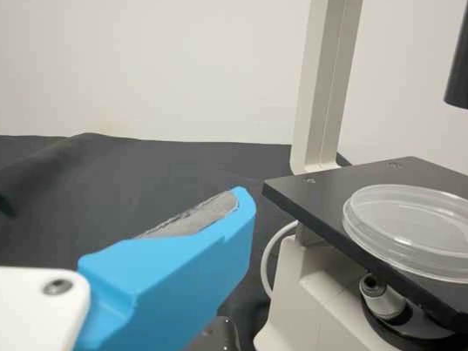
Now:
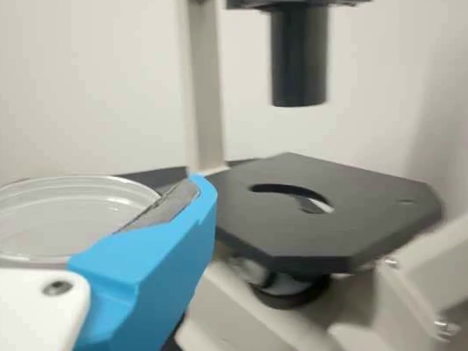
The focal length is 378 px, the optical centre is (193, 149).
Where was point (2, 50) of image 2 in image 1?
[75, 1]
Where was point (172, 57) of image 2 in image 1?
[254, 31]
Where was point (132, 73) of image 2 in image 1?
[206, 44]
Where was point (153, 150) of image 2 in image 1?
[214, 128]
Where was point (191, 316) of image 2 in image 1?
[266, 328]
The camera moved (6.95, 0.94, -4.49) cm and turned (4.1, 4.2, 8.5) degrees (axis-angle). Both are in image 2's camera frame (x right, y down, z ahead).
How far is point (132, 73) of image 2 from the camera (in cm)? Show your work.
Same point in image 1: (206, 44)
Lens distortion: small
Without the rotation = (206, 44) rotated by (-4.1, -4.2, -8.5) degrees = (165, 74)
Disparity in x = 165 - 132 = 33 px
Pixels from centre = 165 - 193 = -28 px
Depth = (focal length · move right - pixels from centre · move ahead) / disparity = (378 · 6.95 - (-28) · (-4.49)) / 33 = (2627.1 - 125.72) / 33 = 2501.38 / 33 = 75.8 cm
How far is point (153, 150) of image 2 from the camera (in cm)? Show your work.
Same point in image 1: (214, 128)
Lens distortion: small
Without the rotation = (214, 128) rotated by (-4.1, -4.2, -8.5) degrees = (185, 154)
Disparity in x = 185 - 153 = 32 px
Pixels from centre = 185 - 193 = -8 px
Depth = (focal length · move right - pixels from centre · move ahead) / disparity = (378 · 6.95 - (-8) · (-4.49)) / 32 = (2627.1 - 35.92) / 32 = 2591.18 / 32 = 81.0 cm
